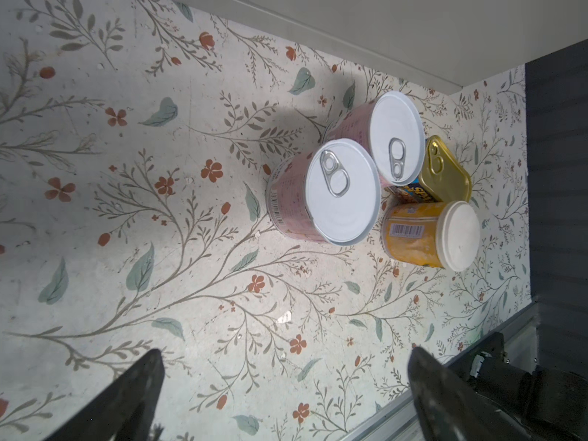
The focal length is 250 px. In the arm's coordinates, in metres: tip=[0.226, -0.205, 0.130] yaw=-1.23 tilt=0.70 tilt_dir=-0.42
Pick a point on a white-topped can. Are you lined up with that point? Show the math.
White-topped can: pixel (324, 189)
Spot straight below the gripper: (207, 293)
Offset right in the image ≈ 0.068 m
Offset up in the image ≈ 0.074 m
Image right, in the arm's axes = (cos(yaw), sin(yaw)) = (cos(-1.23), sin(-1.23)) = (0.334, -0.942)
Image up, in the arm's axes = (-sin(yaw), cos(yaw)) = (0.942, 0.334)
Move = offset right · image right + offset up · image up = 0.068 · (0.334, -0.942) + 0.074 · (0.942, 0.334) = (0.092, -0.039) m
Goal = tip + move = (0.226, -0.205) + (0.092, -0.039) = (0.318, -0.244) m
Length of the move = √(0.092² + (-0.039)²) = 0.100 m
Lined up (within 0.02 m)? 0.100 ≥ 0.02, so no
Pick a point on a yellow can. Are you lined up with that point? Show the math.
Yellow can: pixel (429, 233)
Spot straight below the gripper: (207, 293)
Offset right in the image ≈ 0.200 m
Offset up in the image ≈ 0.041 m
Image right, in the arm's axes = (cos(yaw), sin(yaw)) = (cos(-1.23), sin(-1.23)) = (0.334, -0.942)
Image up, in the arm's axes = (-sin(yaw), cos(yaw)) = (0.942, 0.334)
Move = offset right · image right + offset up · image up = 0.200 · (0.334, -0.942) + 0.041 · (0.942, 0.334) = (0.105, -0.175) m
Goal = tip + move = (0.226, -0.205) + (0.105, -0.175) = (0.331, -0.380) m
Length of the move = √(0.105² + (-0.175)²) = 0.204 m
Lined up (within 0.02 m)? 0.204 ≥ 0.02, so no
